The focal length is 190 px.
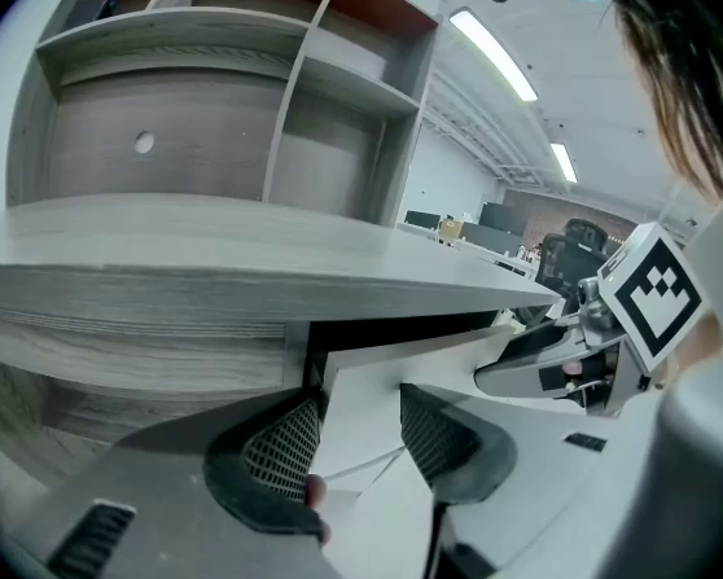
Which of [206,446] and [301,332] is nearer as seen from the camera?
[206,446]

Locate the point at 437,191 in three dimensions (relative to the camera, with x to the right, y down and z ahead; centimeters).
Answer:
(146.7, -191.8, 345.8)

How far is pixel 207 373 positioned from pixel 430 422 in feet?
0.349

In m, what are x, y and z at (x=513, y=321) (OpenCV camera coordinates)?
(1.527, 0.318, 1.668)

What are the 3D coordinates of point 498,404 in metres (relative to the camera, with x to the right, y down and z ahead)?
(0.057, 0.048, 0.065)

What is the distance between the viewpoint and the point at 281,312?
1.48 inches

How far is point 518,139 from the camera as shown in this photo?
232.6 centimetres

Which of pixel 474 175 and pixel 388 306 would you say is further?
pixel 474 175

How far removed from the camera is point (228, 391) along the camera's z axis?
3.44 inches

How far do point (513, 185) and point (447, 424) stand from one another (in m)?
6.089

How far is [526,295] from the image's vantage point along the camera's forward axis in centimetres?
10.3

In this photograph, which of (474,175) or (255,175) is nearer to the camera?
(255,175)

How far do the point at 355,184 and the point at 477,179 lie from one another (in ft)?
15.493

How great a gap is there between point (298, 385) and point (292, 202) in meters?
0.405

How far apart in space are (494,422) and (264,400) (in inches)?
3.67

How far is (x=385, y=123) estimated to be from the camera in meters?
0.403

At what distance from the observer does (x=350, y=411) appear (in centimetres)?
9.9

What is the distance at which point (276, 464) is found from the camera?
0.058 m

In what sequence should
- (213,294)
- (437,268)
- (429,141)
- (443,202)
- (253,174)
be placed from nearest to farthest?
(213,294)
(437,268)
(253,174)
(429,141)
(443,202)

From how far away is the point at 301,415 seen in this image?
0.077 m

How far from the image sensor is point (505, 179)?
12.286ft

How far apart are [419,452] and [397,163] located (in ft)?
1.540

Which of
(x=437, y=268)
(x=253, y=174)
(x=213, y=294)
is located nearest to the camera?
(x=213, y=294)
